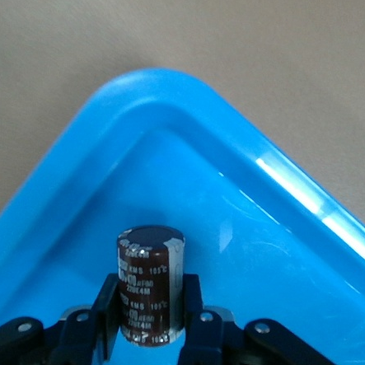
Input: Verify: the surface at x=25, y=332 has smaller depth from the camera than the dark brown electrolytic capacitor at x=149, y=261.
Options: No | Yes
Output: Yes
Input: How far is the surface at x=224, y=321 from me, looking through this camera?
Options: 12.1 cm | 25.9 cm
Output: 12.1 cm
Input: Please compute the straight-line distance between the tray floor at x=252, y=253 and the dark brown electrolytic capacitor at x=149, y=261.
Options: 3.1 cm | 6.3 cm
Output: 6.3 cm
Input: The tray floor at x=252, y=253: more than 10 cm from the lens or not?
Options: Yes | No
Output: Yes
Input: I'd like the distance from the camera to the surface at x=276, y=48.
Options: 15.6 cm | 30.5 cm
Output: 15.6 cm
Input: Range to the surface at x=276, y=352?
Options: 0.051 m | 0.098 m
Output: 0.098 m
